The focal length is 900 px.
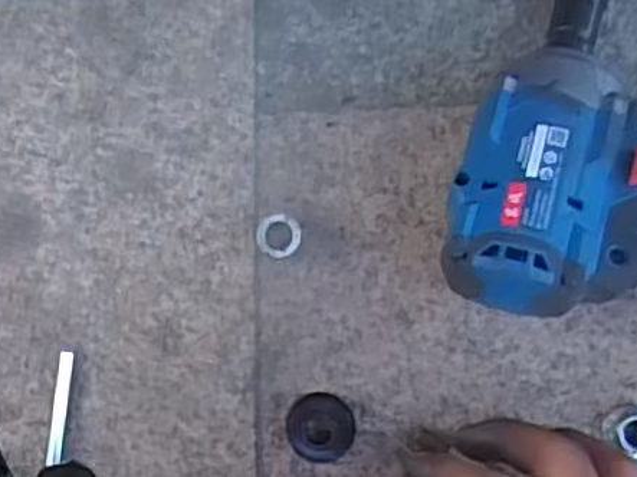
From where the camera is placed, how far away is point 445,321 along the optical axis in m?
0.409

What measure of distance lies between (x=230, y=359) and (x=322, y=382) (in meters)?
0.044

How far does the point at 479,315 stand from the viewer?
1.339 ft

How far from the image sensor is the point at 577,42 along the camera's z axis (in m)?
0.388

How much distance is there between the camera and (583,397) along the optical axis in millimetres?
404

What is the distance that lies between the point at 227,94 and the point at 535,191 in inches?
6.14

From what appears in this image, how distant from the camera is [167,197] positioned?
1.377ft

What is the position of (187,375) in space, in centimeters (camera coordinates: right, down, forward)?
(-6.0, 6.3, 41.2)

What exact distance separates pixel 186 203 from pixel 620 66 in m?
0.208

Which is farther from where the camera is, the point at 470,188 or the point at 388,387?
the point at 388,387

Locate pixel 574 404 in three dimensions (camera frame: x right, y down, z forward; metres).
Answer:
(0.113, 0.074, 0.404)

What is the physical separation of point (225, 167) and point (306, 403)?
4.54 inches

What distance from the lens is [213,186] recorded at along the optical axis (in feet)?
1.377

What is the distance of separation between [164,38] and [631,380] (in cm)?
26.6

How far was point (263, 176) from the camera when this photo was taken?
1.375 ft

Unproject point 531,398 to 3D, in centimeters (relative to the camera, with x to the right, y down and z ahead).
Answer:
(9.5, 7.1, 40.4)

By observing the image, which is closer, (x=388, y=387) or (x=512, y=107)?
(x=512, y=107)

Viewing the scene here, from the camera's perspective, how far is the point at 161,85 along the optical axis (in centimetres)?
42.4

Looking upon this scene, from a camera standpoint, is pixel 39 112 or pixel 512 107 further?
pixel 39 112

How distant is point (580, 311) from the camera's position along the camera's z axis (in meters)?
0.407

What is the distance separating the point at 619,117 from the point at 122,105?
22.1 cm
